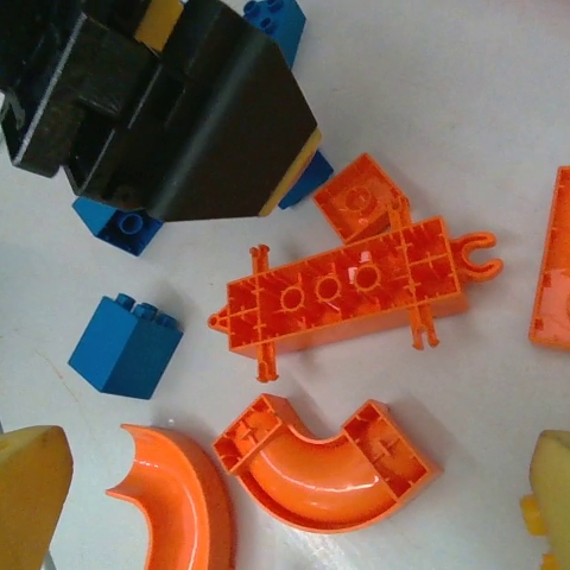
How far does the orange curved arch brick near (173, 483) sit from the gripper fingertips (centimetres)? Leave out the unit.
13.0
